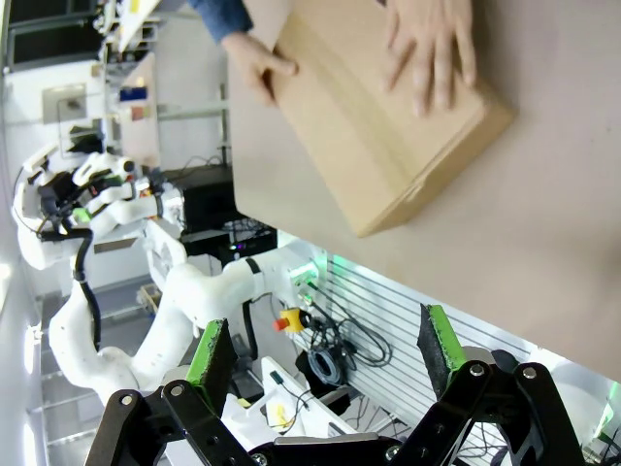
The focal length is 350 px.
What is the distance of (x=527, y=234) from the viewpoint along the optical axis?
0.39m

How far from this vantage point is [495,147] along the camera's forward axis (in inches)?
15.78

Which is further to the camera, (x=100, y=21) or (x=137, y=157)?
(x=100, y=21)

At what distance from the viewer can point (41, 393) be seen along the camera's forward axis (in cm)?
294.7

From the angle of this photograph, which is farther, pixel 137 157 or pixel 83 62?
pixel 83 62

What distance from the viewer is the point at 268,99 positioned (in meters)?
0.58

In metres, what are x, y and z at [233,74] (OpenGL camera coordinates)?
(-0.209, 0.454, -0.874)

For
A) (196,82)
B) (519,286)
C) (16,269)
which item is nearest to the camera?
(519,286)

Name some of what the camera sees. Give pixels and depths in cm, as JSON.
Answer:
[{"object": "box", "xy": [378, 137], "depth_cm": 42.2}]

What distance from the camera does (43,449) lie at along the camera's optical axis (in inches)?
85.29

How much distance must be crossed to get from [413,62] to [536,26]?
0.17 meters

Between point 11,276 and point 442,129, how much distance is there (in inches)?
181.40

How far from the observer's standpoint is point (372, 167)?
44.3 centimetres

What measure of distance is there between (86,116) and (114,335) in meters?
3.03

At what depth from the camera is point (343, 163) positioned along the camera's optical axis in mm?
484

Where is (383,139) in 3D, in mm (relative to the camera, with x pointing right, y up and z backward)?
(90, 126, -417)

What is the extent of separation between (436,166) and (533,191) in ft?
0.44

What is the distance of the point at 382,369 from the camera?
88.8 centimetres
